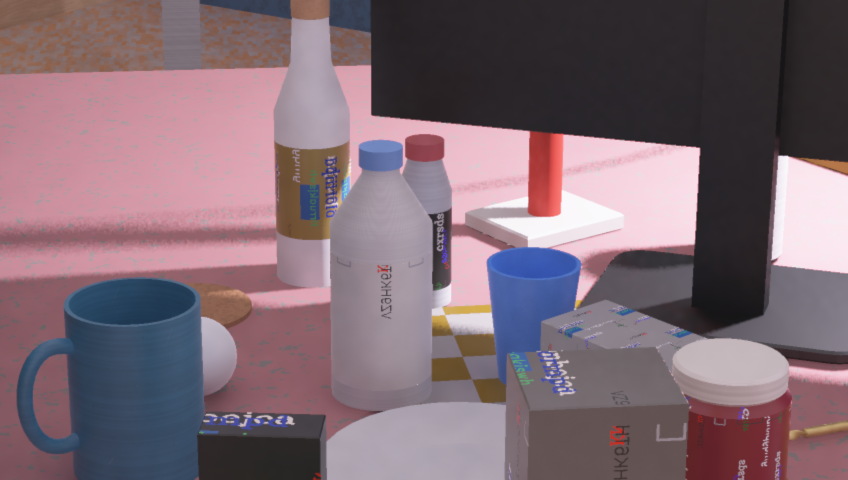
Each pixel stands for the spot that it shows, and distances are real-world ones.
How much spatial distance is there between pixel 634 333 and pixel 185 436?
0.30 m

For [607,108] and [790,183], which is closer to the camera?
[607,108]

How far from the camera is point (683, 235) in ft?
5.58

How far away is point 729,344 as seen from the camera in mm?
1090

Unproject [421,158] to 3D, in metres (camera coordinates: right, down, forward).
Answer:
(-0.002, -0.061, 1.495)

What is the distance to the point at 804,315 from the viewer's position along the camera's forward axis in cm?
149.4

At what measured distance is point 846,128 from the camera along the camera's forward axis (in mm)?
1455

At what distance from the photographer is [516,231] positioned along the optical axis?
5.454ft

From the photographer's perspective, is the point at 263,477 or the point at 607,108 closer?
the point at 263,477

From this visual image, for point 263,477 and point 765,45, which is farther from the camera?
point 765,45

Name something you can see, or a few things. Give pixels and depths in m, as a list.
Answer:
- jar (735,409): 1.048 m
- mug (126,381): 1.211 m

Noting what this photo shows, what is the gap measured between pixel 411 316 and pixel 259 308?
0.761 feet

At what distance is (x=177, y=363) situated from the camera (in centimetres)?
122.1

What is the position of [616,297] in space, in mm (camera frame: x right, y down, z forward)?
(148, 44, 1528)

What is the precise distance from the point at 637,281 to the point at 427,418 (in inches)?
12.23

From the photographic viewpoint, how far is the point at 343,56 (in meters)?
4.96

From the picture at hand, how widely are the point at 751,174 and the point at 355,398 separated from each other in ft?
1.13

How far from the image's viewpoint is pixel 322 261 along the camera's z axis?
61.90 inches
